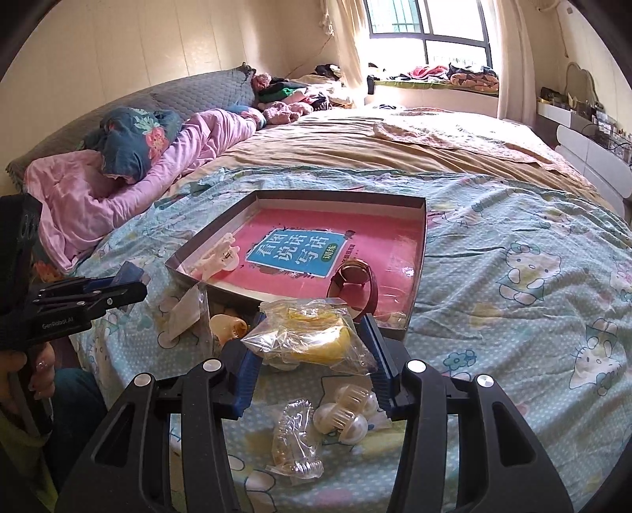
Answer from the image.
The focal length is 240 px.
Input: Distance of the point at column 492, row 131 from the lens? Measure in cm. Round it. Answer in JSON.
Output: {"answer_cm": 76}
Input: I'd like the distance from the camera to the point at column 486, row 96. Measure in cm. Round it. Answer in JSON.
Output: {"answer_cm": 160}
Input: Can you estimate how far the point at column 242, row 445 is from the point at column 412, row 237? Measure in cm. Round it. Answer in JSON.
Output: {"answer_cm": 30}
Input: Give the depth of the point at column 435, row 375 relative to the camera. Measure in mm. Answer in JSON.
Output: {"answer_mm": 66}
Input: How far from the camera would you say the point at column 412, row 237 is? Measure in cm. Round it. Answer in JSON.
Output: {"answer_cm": 30}
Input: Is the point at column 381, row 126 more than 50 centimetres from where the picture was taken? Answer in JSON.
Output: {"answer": true}
